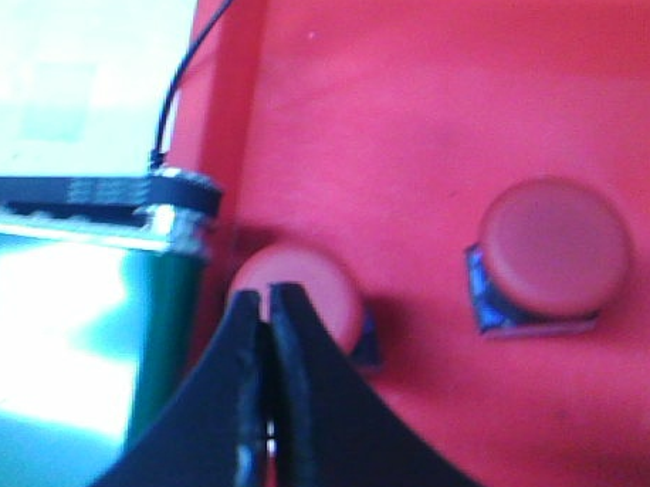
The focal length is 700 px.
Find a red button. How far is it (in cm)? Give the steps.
Location: (555, 244)
Edges: (506, 296), (603, 199)
Apparent size = sqrt((603 - 506)^2 + (296 - 199)^2) = 137 px
Real size ≈ 3.7 cm
Distance from the camera = focal length * real size / apparent size = 700 * 3.7 / 137 = 18.9 cm
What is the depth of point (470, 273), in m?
0.250
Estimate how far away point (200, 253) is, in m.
0.220
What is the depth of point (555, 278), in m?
0.184
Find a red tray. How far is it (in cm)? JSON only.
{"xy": [434, 43], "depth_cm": 30.0}
